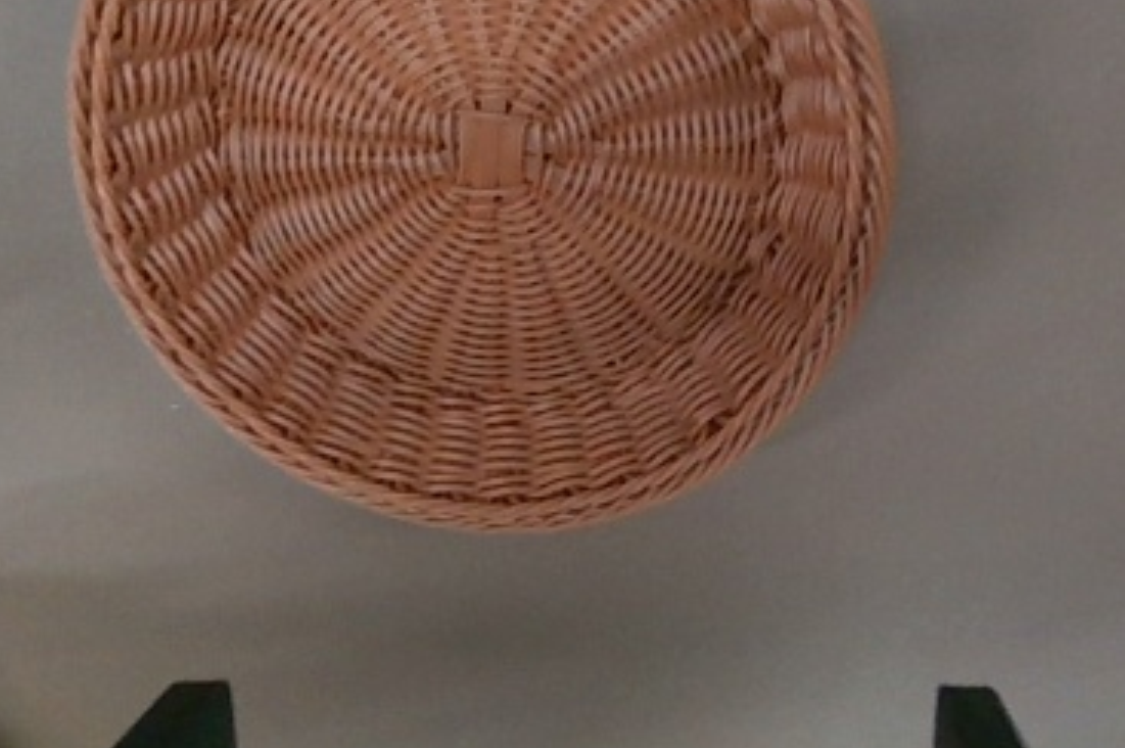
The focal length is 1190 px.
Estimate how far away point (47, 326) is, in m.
0.50
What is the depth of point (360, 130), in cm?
45.8
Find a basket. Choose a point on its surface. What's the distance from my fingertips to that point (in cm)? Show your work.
Where the fingertips would meet: at (594, 703), depth ~ 16.3 cm
Basket: at (479, 108), depth ~ 45.3 cm
Ahead = object depth - fingertip depth = 45.3 - 16.3 = 29.0 cm
Right of the fingertips ~ -6.5 cm
Down from the fingertips ~ -13.4 cm
Distance = sqrt(ahead**2 + right**2 + down**2) = sqrt(29.0**2 + (-6.5)**2 + (-13.4)**2) = 32.6 cm
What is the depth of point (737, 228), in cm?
47.1
